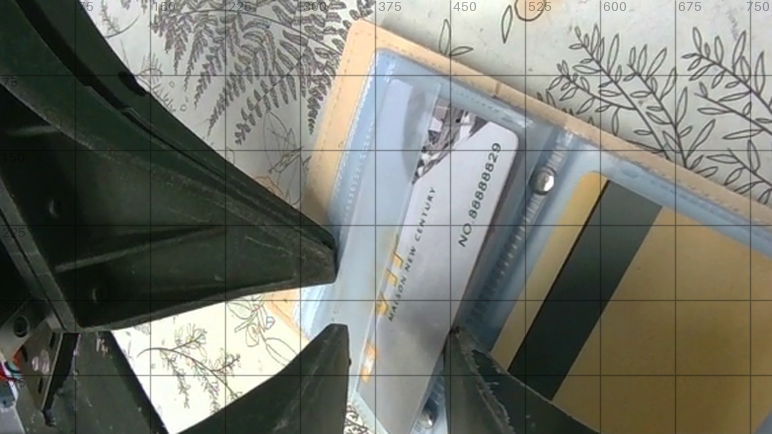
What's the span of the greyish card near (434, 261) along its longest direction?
90 millimetres
